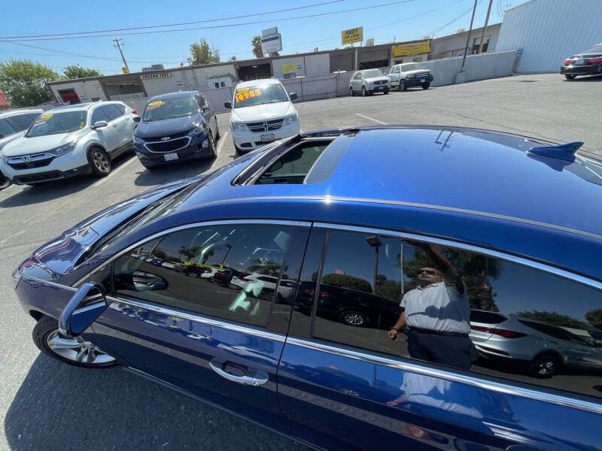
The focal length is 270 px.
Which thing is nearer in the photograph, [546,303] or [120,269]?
[546,303]

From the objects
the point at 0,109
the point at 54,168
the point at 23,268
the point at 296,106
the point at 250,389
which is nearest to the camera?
the point at 250,389

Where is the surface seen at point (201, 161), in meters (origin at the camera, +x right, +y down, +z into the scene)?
(-2.70, -1.74, 7.34)

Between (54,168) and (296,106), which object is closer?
(54,168)

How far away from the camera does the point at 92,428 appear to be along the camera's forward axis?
5.82 feet

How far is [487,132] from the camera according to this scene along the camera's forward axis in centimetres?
182

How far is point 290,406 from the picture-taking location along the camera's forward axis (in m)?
1.20

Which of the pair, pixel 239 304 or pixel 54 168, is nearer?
pixel 239 304

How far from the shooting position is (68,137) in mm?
6391

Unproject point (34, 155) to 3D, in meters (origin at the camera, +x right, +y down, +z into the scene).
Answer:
(-5.83, -1.54, 5.93)

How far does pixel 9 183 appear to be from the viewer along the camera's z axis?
7332 mm

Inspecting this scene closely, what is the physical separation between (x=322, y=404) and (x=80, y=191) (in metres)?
7.47

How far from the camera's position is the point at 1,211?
5809 millimetres

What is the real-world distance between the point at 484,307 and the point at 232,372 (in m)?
1.07

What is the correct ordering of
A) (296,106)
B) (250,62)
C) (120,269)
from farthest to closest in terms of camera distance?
(250,62) > (296,106) > (120,269)

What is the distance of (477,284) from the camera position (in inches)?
35.2

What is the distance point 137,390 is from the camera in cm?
199

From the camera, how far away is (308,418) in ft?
3.92

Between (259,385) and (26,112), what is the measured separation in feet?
40.3

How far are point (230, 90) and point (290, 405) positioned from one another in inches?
964

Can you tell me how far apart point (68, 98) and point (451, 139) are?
4273cm

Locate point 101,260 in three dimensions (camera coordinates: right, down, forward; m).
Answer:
(-1.14, 0.20, 1.55)

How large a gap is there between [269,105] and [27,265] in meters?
6.46
